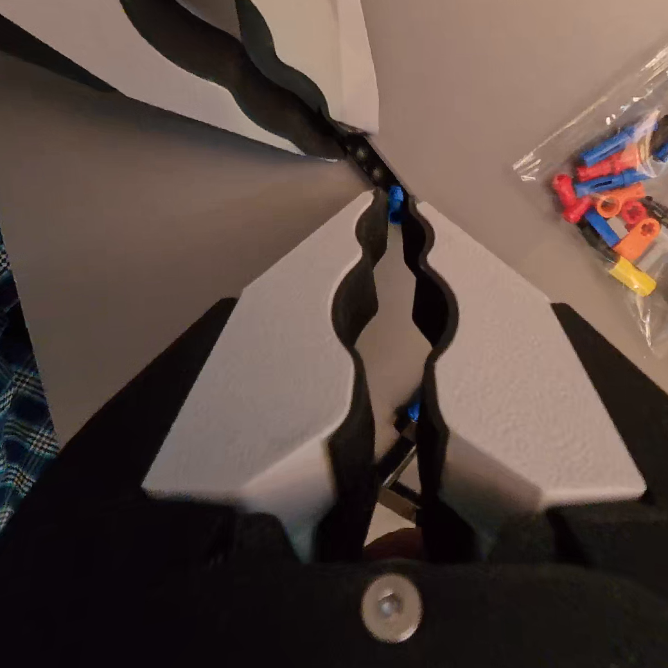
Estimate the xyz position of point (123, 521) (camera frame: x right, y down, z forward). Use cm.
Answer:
(-2.3, 2.0, 6.8)

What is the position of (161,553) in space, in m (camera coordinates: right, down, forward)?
(-0.018, 0.023, 0.065)

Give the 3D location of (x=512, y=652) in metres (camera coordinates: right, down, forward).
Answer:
(0.017, 0.028, 0.050)

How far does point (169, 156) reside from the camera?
171 mm

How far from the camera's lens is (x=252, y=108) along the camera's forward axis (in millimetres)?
126

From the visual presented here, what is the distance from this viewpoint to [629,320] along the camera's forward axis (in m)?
0.175

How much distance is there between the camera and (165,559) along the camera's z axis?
64 mm

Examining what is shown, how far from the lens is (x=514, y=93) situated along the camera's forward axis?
5.69 inches

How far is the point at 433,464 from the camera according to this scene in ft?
0.256

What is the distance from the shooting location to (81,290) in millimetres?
200

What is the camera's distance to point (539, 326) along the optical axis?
8.6 cm

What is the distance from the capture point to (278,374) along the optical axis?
3.27 inches
